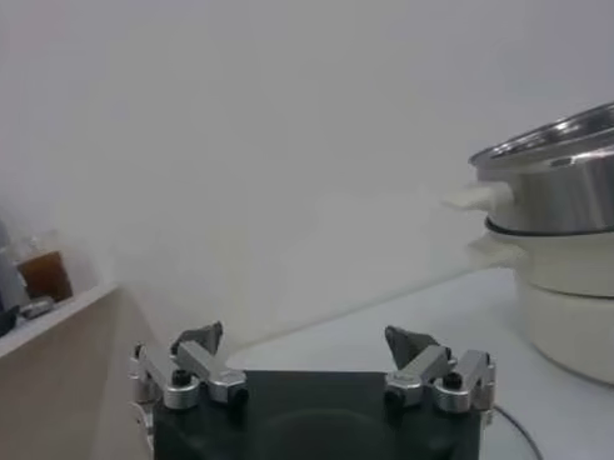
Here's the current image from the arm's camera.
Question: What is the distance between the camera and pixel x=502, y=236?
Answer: It's about 40.6 centimetres away.

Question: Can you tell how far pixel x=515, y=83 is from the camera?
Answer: I'd estimate 69.7 centimetres.

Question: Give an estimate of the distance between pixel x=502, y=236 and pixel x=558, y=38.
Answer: Around 47.9 centimetres, point to point.

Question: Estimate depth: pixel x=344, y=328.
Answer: Depth: 70.3 centimetres.

